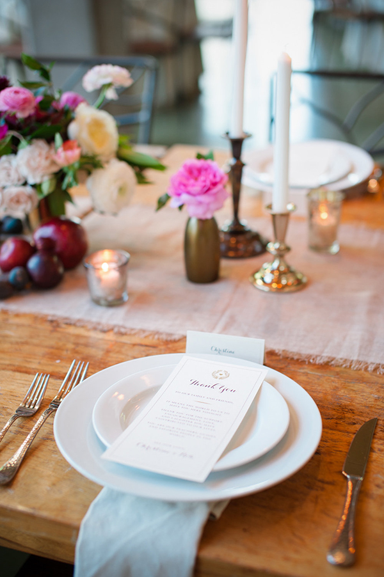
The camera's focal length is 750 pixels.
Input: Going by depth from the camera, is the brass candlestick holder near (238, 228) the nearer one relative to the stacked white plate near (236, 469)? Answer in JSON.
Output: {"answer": false}
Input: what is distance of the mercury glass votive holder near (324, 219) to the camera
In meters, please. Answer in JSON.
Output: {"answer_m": 1.225}
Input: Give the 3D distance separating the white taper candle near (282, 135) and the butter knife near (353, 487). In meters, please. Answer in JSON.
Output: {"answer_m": 0.508}
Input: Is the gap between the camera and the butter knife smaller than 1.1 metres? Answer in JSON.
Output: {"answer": true}
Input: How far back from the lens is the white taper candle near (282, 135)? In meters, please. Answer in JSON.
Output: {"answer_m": 1.036}
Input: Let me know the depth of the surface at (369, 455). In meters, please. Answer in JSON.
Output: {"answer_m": 0.783}
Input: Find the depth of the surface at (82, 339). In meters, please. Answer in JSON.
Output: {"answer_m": 0.992}
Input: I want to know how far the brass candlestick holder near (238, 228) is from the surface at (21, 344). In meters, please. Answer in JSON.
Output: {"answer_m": 0.437}
